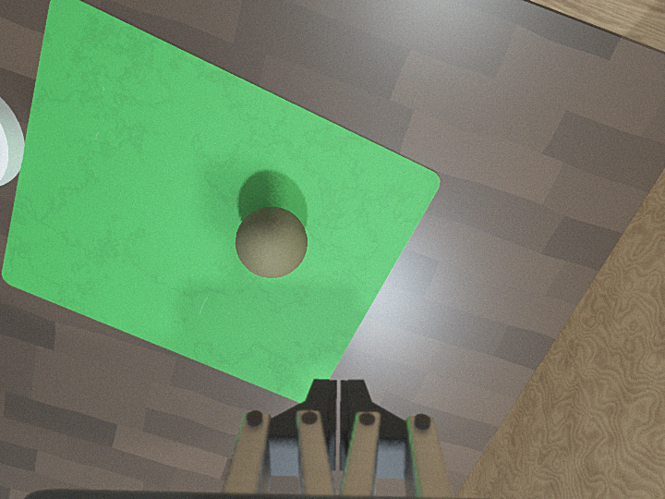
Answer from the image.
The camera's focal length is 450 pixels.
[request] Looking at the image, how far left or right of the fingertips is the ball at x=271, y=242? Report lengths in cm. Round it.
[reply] Left: 5 cm
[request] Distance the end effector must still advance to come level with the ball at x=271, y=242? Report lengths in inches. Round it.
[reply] 7 in
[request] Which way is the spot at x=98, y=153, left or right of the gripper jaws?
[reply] Left
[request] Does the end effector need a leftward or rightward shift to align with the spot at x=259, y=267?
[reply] Left
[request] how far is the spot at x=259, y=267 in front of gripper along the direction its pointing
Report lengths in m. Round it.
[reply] 0.19 m
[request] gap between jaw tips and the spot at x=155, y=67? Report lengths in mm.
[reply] 300 mm
